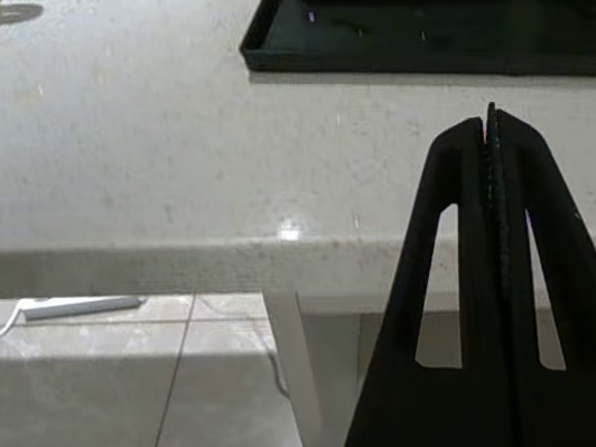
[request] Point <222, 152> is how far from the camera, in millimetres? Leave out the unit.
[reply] 411
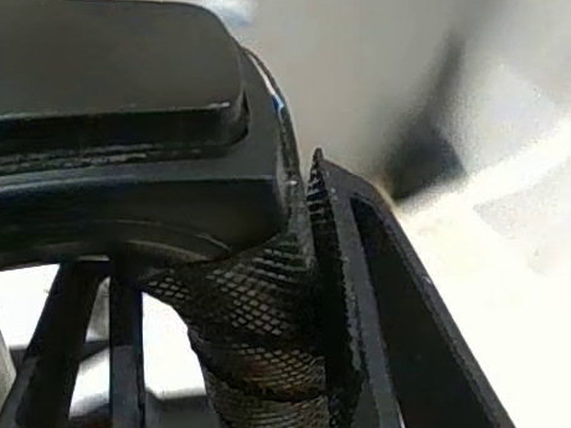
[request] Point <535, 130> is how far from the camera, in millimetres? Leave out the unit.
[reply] 678
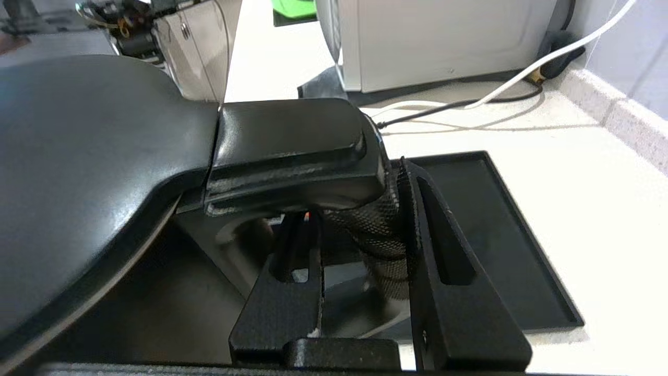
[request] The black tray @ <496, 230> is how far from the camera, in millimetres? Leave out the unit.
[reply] 385
